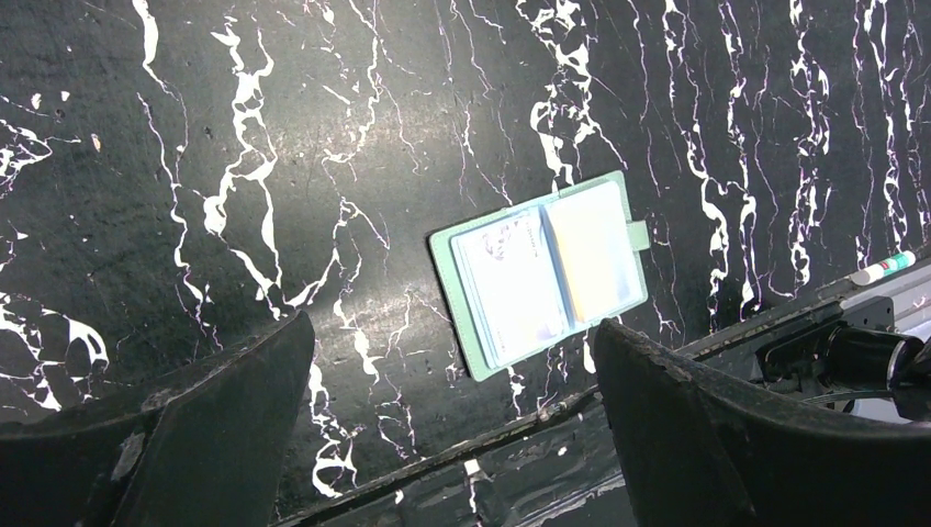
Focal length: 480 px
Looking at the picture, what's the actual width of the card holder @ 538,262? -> 0.100 m
